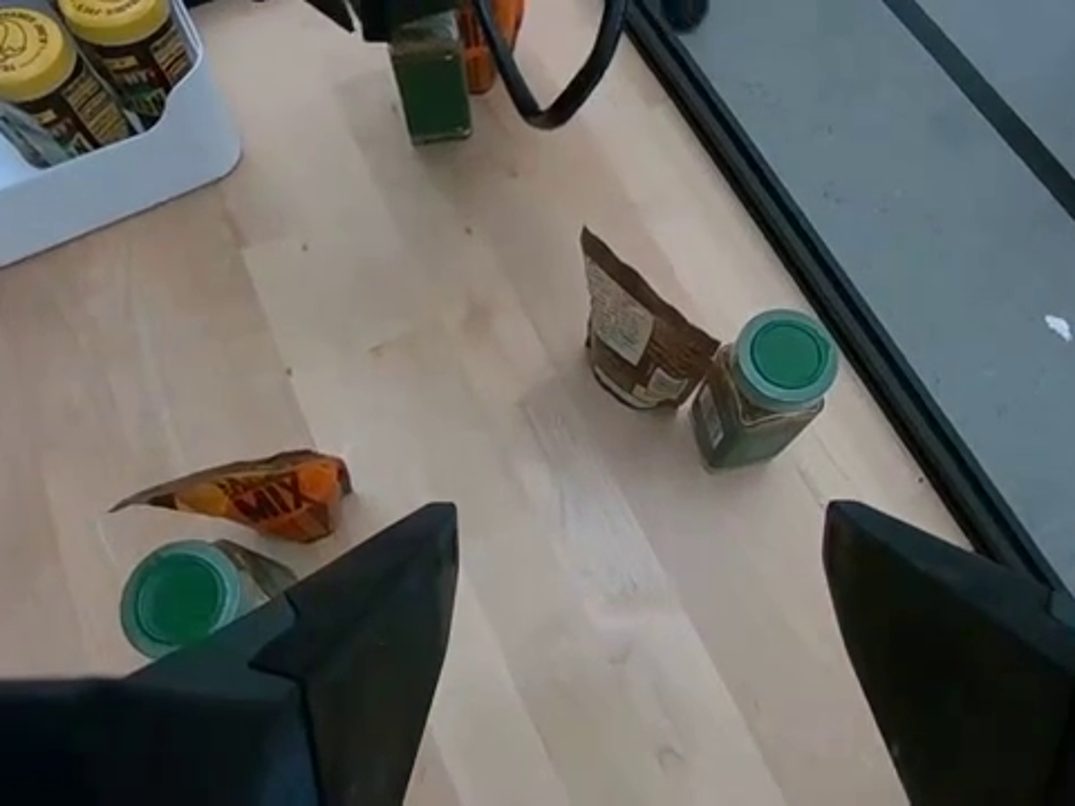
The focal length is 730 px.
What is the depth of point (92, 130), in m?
0.398
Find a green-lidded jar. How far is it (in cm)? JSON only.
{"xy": [758, 404], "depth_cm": 31.8}
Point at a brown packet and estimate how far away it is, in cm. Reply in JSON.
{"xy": [648, 348], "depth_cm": 36.0}
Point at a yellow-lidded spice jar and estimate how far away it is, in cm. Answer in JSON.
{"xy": [16, 54], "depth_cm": 35.3}
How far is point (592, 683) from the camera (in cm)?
36.4
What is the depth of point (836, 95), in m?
1.597
